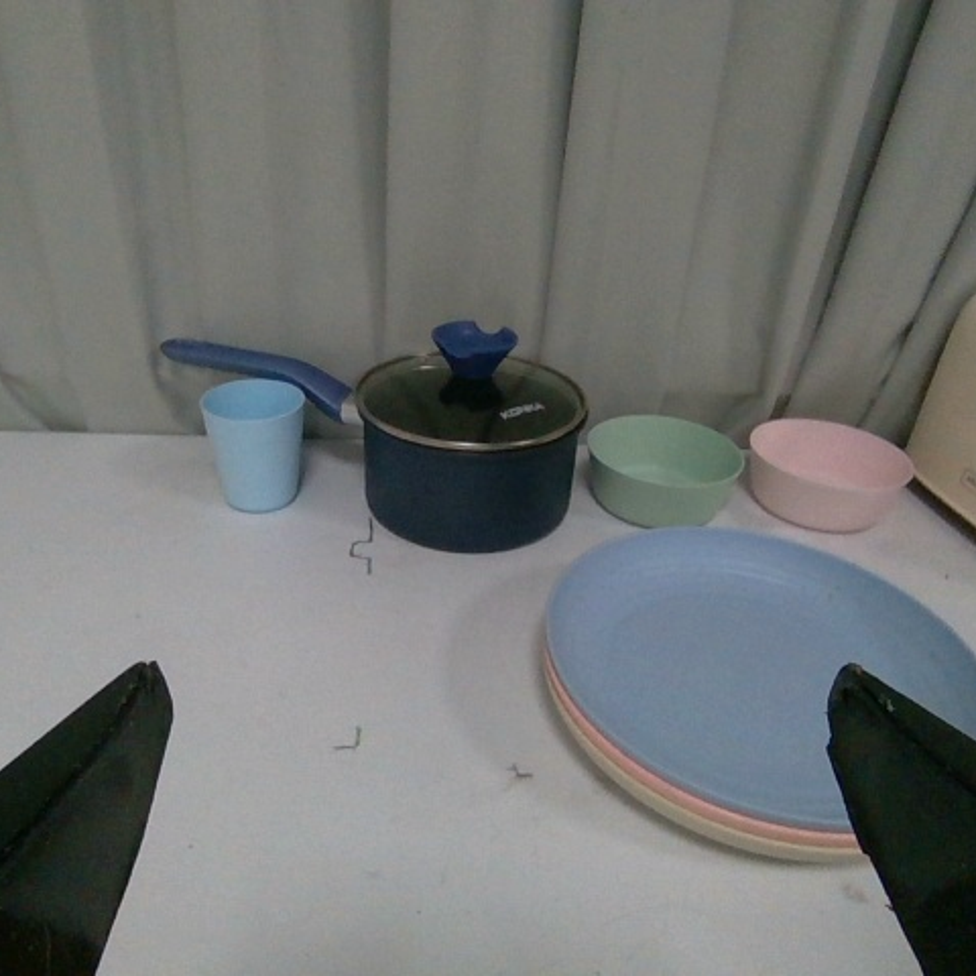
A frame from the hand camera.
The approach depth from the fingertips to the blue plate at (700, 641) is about 30.0cm.
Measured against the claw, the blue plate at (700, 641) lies right.
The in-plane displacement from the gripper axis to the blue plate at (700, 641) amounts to 16.6cm right and 24.6cm down.
